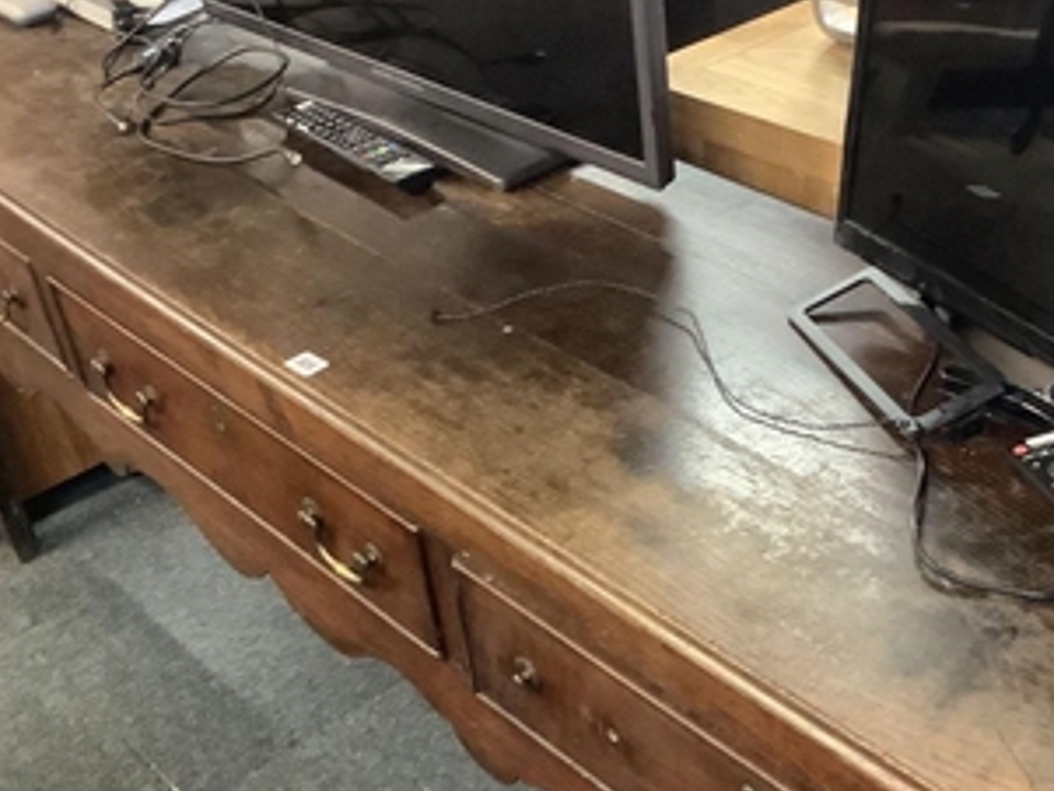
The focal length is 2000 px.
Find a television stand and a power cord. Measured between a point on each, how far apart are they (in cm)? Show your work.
Television stand: pixel (873, 386), depth ≈ 160.0 cm
Power cord: pixel (922, 463), depth ≈ 152.7 cm
Offset across the image ≈ 7.1 cm
Depth offset = 160.0 - 152.7 = 7.3 cm
Straight-line distance = √(offset across the image² + depth offset²) = √(7.1² + 7.3²) = 10.2 cm
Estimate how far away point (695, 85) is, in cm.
200.1
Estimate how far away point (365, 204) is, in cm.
194.8
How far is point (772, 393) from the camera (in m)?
1.617
